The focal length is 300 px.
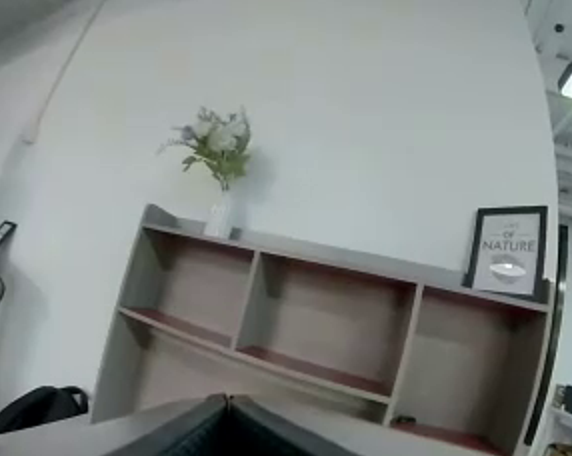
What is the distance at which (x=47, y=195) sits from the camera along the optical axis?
3.305ft

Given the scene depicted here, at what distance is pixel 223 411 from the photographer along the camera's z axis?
9.4cm

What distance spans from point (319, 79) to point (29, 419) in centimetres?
134.0

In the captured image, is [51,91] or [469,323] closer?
[469,323]

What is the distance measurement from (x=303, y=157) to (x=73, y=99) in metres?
1.158

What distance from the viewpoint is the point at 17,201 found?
105.1cm

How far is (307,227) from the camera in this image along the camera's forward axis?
2.469 feet

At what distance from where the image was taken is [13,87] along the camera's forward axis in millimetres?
1404

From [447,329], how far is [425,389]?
5.39 inches

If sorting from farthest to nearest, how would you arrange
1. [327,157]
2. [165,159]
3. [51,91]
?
[51,91] > [165,159] > [327,157]

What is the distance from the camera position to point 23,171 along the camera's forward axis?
1100 millimetres

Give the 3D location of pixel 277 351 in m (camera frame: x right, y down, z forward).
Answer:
(-0.016, 0.287, 0.678)

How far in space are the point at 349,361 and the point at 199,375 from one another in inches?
14.37

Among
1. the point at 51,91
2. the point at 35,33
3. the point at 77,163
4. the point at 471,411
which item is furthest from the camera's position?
the point at 35,33

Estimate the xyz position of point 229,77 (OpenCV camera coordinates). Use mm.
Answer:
(-178, -510, 953)

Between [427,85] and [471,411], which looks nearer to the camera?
[471,411]

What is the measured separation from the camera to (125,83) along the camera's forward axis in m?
1.077

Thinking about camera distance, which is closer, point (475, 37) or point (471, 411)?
point (471, 411)

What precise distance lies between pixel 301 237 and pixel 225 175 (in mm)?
240

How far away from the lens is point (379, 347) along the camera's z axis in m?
0.641

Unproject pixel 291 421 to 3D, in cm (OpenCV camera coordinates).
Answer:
(0.3, 5.9, 8.4)

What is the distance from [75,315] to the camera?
818 millimetres

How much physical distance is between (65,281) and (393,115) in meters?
1.157
